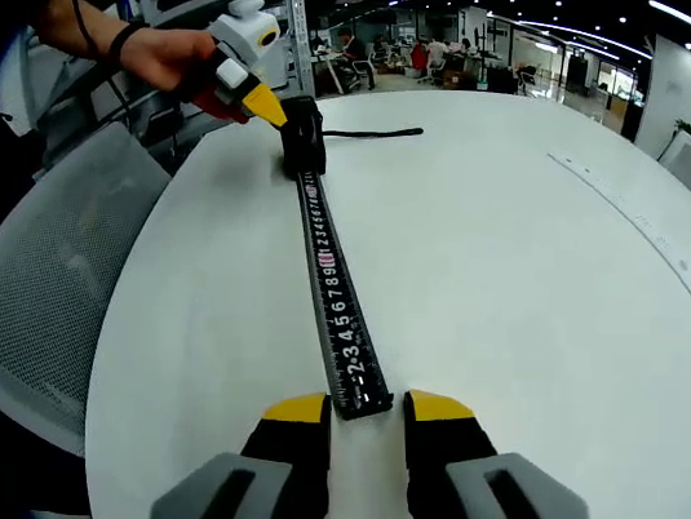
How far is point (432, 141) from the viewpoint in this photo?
1.116 ft

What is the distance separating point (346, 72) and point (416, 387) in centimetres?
474.6

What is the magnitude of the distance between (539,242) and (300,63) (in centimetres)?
108.2

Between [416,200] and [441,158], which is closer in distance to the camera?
[416,200]

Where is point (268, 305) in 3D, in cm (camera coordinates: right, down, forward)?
(-5.2, 3.0, 17.8)

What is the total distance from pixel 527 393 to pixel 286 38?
4.641 feet

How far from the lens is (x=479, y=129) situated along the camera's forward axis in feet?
1.226

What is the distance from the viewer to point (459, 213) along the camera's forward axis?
0.728 feet

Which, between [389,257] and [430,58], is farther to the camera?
[430,58]

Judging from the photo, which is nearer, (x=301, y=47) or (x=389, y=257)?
(x=389, y=257)

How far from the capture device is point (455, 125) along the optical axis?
387 millimetres

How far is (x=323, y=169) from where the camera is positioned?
0.946ft

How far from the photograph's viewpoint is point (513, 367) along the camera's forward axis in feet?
0.406

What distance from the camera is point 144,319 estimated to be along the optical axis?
18.0cm

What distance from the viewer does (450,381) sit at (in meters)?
0.127

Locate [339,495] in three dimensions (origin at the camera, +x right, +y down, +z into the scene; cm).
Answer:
(-0.6, 10.9, 9.2)

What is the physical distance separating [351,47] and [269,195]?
15.642 feet
